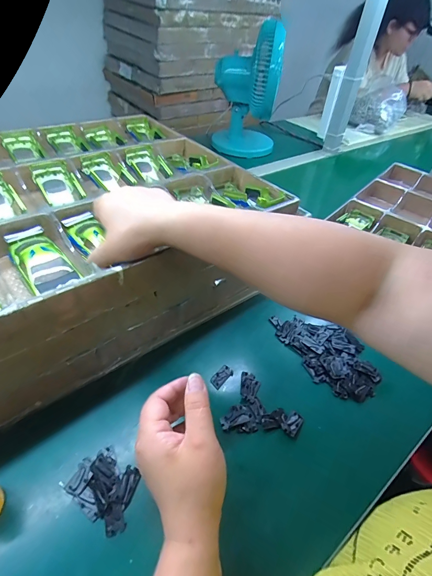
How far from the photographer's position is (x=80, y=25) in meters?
1.288

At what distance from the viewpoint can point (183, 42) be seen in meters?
1.122

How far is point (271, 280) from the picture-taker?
306mm

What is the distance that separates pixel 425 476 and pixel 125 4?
163.7 centimetres

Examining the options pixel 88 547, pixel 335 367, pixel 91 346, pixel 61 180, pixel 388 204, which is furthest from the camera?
pixel 388 204

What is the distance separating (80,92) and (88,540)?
1.711 m

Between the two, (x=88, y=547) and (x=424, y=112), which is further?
(x=424, y=112)

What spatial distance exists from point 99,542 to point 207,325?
0.288m

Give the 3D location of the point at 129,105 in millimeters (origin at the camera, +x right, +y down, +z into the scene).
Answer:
(-361, -762, 1331)

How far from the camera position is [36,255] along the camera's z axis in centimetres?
35.2

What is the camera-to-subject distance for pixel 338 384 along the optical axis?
0.432 metres

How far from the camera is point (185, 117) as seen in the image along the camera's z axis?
4.169 ft

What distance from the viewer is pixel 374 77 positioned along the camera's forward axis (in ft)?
4.837

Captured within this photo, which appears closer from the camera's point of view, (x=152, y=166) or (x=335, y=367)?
(x=335, y=367)

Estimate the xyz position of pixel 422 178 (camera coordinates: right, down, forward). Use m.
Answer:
(0.529, -0.281, 0.818)

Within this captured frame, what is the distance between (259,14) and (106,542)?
1574 mm

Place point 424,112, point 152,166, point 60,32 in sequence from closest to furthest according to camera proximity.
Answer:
point 152,166 → point 60,32 → point 424,112

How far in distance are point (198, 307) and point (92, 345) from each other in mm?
168

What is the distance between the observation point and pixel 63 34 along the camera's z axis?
4.387ft

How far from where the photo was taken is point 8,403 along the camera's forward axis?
0.353 meters

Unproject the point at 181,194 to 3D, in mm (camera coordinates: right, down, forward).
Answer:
(-54, -149, 506)

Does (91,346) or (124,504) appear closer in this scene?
(124,504)

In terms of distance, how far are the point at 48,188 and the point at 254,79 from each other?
2.090 feet
